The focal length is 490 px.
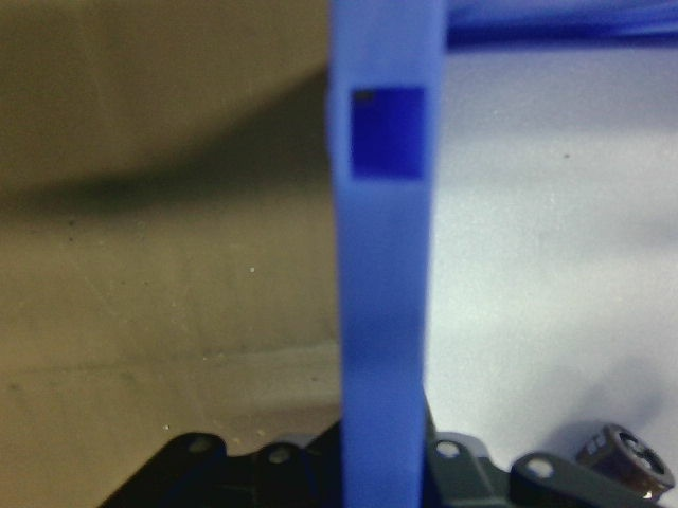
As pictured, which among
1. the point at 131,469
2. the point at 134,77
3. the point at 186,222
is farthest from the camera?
the point at 131,469

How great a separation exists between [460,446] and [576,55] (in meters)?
0.159

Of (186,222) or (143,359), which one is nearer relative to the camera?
(186,222)

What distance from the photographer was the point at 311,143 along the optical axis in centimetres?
20.4

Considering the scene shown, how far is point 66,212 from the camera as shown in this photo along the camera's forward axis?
21.2cm

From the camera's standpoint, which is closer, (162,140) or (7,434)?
(162,140)

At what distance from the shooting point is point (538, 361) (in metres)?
0.242

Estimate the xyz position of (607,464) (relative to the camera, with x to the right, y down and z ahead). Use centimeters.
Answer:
(12.9, 10.2, 23.8)

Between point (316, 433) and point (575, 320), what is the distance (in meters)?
0.162

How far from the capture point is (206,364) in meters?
0.241

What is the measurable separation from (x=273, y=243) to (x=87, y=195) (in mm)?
82

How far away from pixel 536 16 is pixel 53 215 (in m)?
0.213

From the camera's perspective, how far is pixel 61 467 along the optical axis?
0.263m

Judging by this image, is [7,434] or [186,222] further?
[7,434]

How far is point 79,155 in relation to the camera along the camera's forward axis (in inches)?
8.00

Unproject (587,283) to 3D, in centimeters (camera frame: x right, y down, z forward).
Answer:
(11.3, 1.3, 22.7)

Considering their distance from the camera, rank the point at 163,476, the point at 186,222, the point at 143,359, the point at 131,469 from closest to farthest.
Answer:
1. the point at 163,476
2. the point at 186,222
3. the point at 143,359
4. the point at 131,469

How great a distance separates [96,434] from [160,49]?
0.195 meters

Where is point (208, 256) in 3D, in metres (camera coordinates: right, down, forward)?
(-0.061, 0.001, 0.221)

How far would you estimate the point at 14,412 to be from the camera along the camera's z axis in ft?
0.818

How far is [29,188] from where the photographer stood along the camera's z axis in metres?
0.208

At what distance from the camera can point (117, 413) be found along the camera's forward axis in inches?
9.87

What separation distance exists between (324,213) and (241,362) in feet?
0.286
